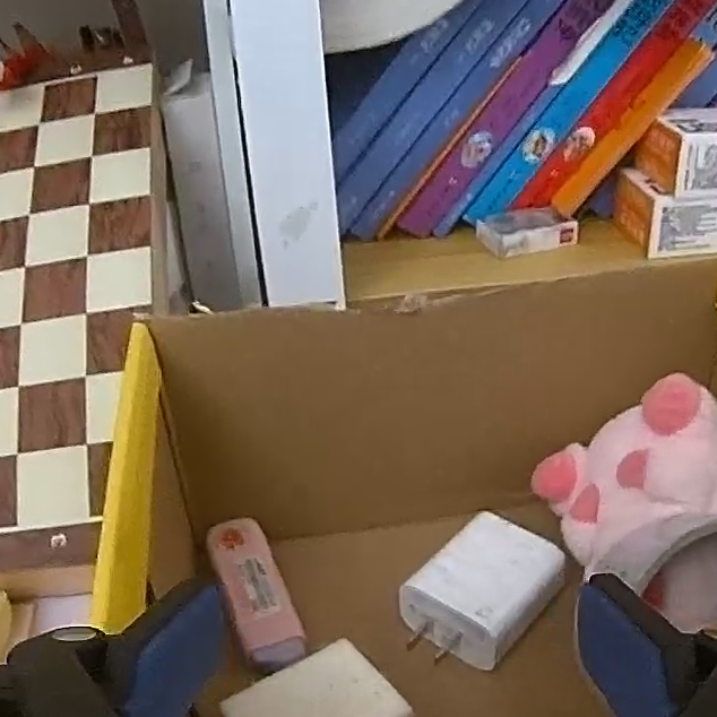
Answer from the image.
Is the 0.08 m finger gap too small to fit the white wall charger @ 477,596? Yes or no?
no

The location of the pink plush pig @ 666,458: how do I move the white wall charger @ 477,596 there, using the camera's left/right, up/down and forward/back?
0.067 m right, 0.051 m up, 0.009 m back

